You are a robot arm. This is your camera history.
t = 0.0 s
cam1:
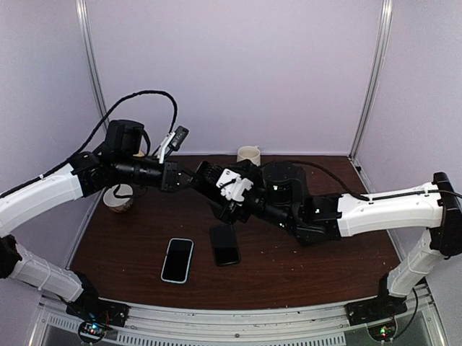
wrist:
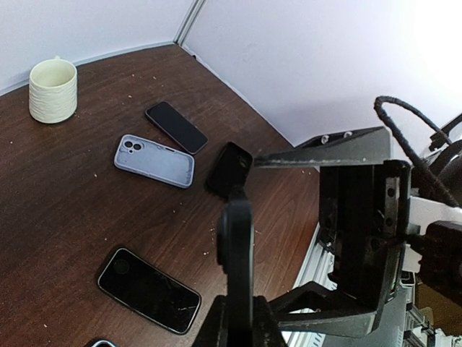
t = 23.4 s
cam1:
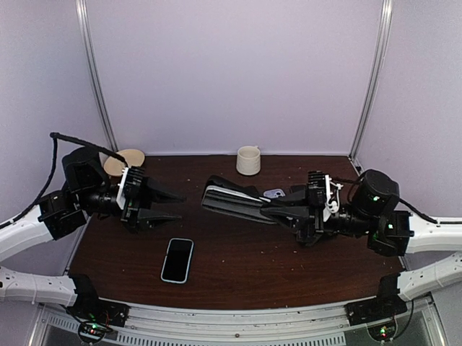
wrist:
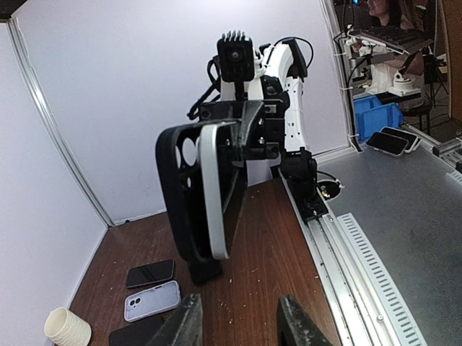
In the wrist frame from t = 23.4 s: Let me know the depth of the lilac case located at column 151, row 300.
~0.501 m
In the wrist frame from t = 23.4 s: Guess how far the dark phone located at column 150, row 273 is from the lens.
~0.584 m
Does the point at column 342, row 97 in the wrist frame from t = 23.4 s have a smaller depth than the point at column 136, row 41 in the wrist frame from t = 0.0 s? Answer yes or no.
no
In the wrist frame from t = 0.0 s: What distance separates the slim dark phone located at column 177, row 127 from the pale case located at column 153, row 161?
~0.114 m
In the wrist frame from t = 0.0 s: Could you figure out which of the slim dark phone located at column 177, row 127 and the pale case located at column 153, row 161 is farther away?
the slim dark phone
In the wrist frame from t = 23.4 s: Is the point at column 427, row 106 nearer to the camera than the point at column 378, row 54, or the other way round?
the point at column 378, row 54
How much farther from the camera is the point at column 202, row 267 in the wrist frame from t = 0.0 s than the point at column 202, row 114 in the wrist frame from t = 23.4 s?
0.119 m
